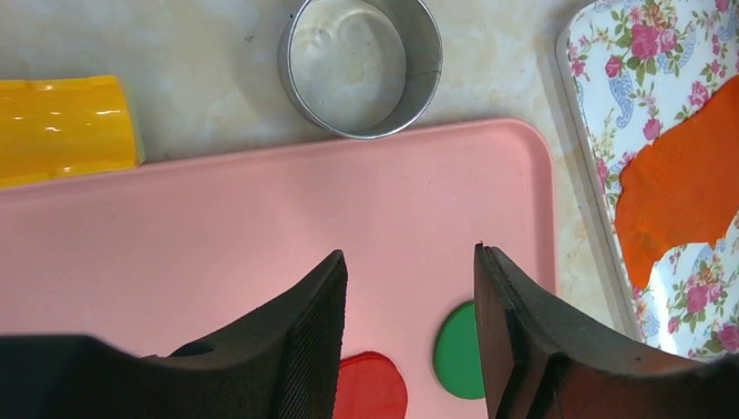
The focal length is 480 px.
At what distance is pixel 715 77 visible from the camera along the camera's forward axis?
315 millimetres

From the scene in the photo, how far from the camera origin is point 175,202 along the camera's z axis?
0.22 meters

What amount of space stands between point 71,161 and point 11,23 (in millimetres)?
71

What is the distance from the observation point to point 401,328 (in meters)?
0.27

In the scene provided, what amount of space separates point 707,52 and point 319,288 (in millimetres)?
342

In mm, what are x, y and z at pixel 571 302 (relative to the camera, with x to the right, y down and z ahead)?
(135, 62, 309)

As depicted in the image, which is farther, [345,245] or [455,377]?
[455,377]

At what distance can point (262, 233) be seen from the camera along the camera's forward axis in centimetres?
23.6

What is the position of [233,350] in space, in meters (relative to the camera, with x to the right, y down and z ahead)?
(-0.021, 0.022, 0.076)

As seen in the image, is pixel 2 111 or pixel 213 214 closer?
pixel 2 111

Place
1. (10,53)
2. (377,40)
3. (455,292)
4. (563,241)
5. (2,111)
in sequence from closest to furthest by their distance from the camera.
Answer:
(2,111) < (10,53) < (377,40) < (455,292) < (563,241)

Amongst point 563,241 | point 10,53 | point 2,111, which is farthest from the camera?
point 563,241

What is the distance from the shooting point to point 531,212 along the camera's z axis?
0.930ft

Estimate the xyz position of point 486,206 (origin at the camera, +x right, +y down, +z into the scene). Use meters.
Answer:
(0.068, -0.002, 0.273)

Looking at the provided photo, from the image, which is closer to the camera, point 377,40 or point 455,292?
point 377,40

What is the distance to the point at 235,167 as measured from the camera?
0.23 metres

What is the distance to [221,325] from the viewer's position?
237mm

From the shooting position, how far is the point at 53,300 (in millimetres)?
214

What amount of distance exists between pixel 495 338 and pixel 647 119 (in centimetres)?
25.1

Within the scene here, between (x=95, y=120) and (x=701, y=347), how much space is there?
17.01 inches

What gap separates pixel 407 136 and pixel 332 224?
0.06 m

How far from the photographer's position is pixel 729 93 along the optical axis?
1.053 feet
